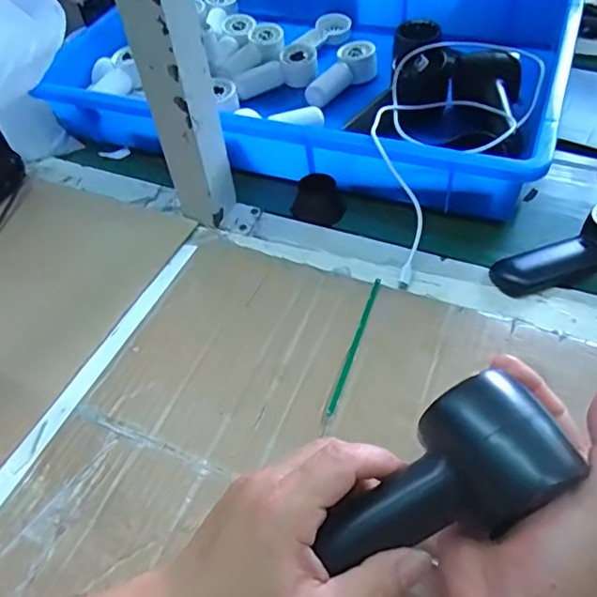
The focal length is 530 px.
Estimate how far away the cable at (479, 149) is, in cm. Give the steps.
Edges: (544, 74), (399, 275)
Actual size ≈ 24.2 cm
Size in pixels = √((544 − 399)² + (275 − 74)²) = 248 px
Distance from the camera = focal length × actual size / size in pixels = 530 × 24.2 / 248 = 51.7 cm
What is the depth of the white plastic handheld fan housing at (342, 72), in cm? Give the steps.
Edges: (304, 93), (376, 52)
Actual size ≈ 9.9 cm
Size in pixels = √((376 − 304)² + (93 − 52)²) = 83 px
Distance from the camera = focal length × actual size / size in pixels = 530 × 9.9 / 83 = 63.2 cm
